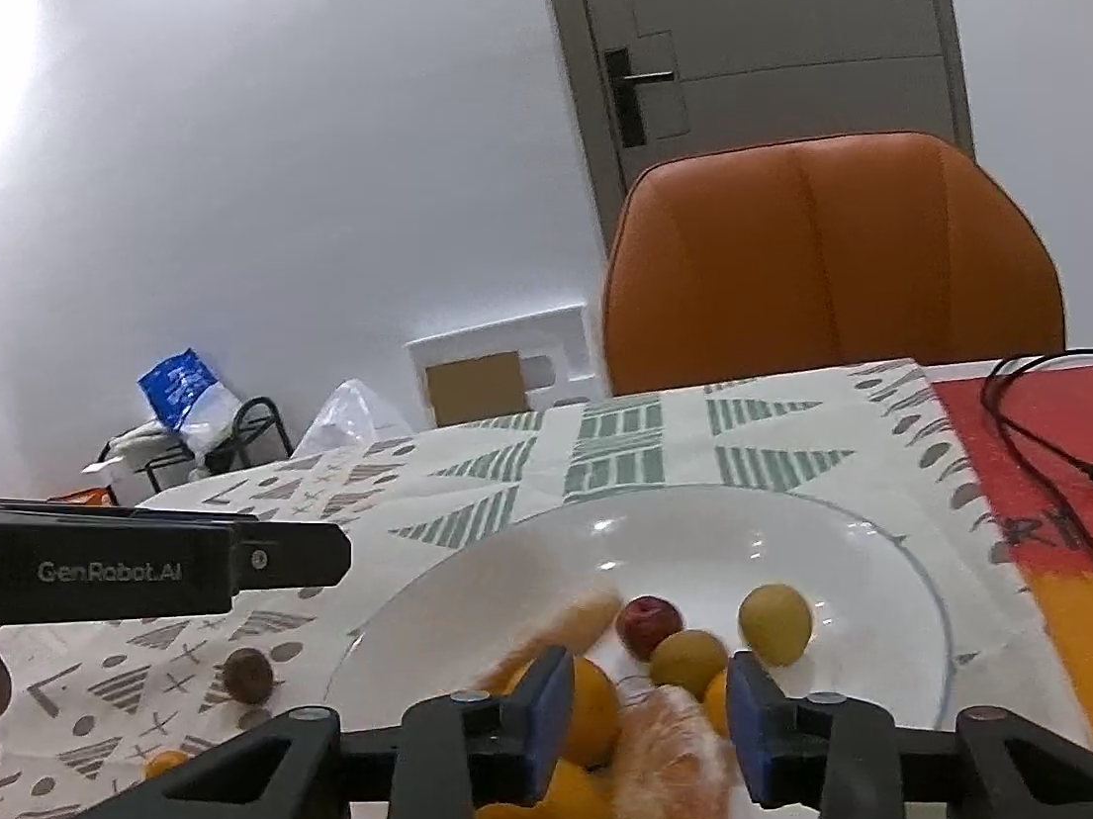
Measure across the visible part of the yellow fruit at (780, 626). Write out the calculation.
Physical size ≈ 2.8 cm
Opposite edges: (750, 593), (803, 651)
Apparent size = √((803 − 750)² + (651 − 593)²) = 79 px
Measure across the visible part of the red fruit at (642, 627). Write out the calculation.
Physical size ≈ 2.3 cm
Opposite edges: (624, 644), (669, 602)
Apparent size = √((669 − 624)² + (644 − 602)²) = 62 px
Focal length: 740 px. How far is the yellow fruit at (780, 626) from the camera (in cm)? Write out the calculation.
Distance = focal length × physical size ÷ apparent size = 740 × 2.8 ÷ 79 = 26.2 cm
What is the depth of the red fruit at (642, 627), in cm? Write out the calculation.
Distance = focal length × physical size ÷ apparent size = 740 × 2.3 ÷ 62 = 27.5 cm
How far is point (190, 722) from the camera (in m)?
0.290
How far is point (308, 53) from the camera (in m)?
1.453
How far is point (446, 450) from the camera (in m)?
0.520
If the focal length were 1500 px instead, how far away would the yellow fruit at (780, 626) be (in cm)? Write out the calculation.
Distance = focal length × physical size ÷ apparent size = 1500 × 2.8 ÷ 79 = 53.2 cm
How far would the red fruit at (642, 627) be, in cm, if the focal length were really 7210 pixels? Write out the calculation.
Distance = focal length × physical size ÷ apparent size = 7210 × 2.3 ÷ 62 = 267.5 cm
